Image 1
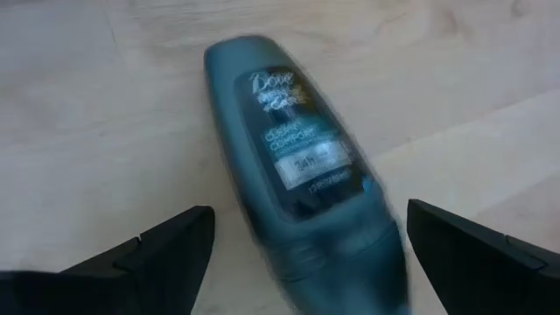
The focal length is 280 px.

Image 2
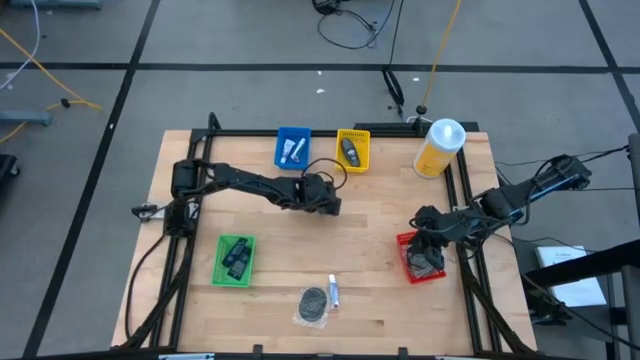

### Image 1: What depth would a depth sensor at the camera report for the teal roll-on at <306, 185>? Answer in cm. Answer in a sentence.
From the lens, the teal roll-on at <306, 185> is about 7.8 cm away.

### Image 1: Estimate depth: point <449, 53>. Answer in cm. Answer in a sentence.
Relative to the camera, point <449, 53> sits at a depth of 14.2 cm.

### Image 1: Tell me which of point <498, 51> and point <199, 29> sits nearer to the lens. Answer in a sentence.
Of the two, point <498, 51> and point <199, 29>, the one nearest the camera is point <199, 29>.

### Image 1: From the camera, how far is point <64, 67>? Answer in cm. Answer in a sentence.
From where the picture was taken, point <64, 67> is about 9.9 cm away.

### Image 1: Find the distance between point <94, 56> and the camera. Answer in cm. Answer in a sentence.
The range from the camera to point <94, 56> is 10.2 cm.

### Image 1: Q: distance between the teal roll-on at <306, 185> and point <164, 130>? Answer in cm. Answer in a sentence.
The distance separating the teal roll-on at <306, 185> and point <164, 130> is roughly 6.1 cm.

